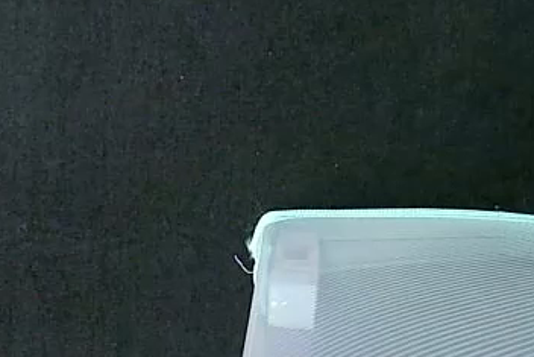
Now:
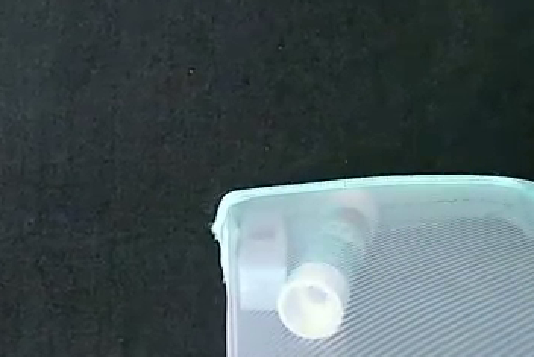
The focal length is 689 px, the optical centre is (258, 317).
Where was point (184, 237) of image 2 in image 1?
[176, 241]
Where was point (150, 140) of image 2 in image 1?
[142, 145]
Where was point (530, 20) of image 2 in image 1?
[517, 24]
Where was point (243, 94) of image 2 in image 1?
[234, 99]
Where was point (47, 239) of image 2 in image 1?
[40, 244]
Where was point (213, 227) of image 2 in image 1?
moved
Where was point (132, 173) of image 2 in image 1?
[124, 179]
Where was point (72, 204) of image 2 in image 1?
[64, 209]
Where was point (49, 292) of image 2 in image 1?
[41, 297]
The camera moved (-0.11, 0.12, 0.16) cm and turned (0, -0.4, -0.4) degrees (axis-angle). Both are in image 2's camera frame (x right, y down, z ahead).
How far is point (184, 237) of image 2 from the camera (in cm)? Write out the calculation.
Same point in image 1: (176, 241)
Lens distortion: small
With the camera's turn undone = (176, 241) rotated by (0, 0.4, 0.4) degrees = (181, 241)
Disparity in y = 241 - 237 = 4 px, too small to triangulate
Depth by eye ≈ 27.5 cm
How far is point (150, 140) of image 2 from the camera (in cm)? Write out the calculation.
Same point in image 1: (142, 145)
Lens distortion: small
With the camera's turn undone = (142, 145) rotated by (0, 0.4, 0.4) degrees = (148, 144)
Disparity in y = 144 - 140 = 4 px, too small to triangulate
Depth by eye ≈ 27.4 cm
